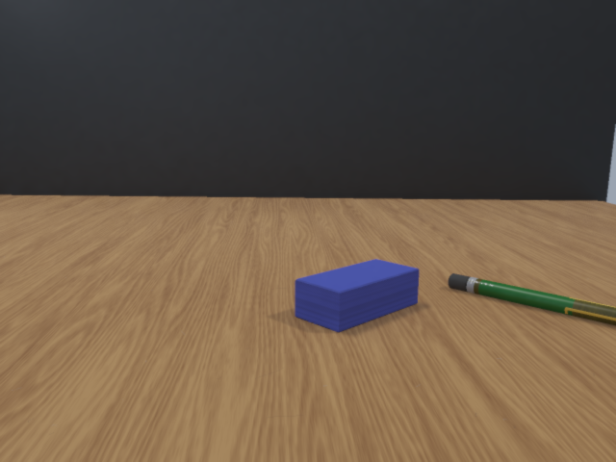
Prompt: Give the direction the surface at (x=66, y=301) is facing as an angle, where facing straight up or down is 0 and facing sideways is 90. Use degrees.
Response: Around 0 degrees.

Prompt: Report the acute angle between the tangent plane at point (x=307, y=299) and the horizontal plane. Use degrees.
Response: Around 90 degrees.

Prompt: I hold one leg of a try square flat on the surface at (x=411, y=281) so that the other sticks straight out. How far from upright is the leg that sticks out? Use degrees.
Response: Around 90 degrees.

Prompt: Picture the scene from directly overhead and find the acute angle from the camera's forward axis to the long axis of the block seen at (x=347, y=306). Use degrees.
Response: Around 45 degrees.

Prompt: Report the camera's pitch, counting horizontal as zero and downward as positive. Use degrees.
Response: Around 11 degrees.

